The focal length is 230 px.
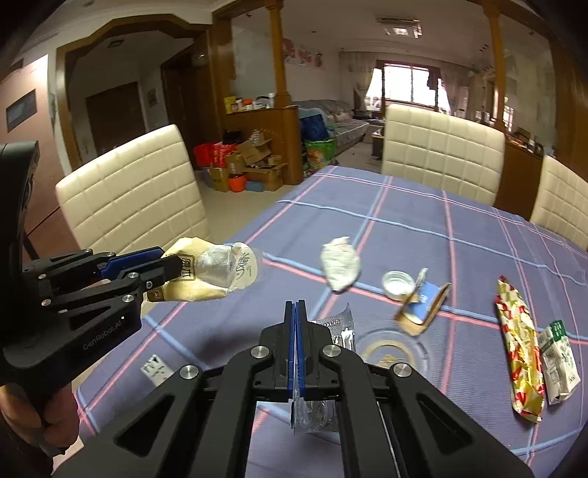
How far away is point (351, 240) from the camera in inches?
13.21

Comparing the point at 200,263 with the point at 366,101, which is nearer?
the point at 200,263

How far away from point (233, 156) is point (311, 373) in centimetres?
243.8

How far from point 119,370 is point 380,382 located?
276 mm

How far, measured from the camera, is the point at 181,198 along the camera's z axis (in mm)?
583

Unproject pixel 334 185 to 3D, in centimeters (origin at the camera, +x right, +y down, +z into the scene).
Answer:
(9.5, -15.0, 50.1)

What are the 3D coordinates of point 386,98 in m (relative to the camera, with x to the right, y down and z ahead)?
(2.341, -3.829, 4.407)

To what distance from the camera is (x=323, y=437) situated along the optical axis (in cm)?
13.6

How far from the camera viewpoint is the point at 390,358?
0.186 m

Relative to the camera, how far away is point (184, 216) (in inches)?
24.03

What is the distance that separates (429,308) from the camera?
0.217m

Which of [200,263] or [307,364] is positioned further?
[200,263]

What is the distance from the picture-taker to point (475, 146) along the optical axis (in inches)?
17.51

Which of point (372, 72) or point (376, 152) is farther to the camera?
point (372, 72)

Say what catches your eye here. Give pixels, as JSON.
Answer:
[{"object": "green-white packet", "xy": [559, 359]}, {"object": "clear round lid", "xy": [390, 349]}, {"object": "clear silver plastic wrapper", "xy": [340, 331]}]

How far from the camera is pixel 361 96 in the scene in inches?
183.67

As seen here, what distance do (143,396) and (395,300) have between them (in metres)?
0.303

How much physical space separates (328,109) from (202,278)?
4886 mm
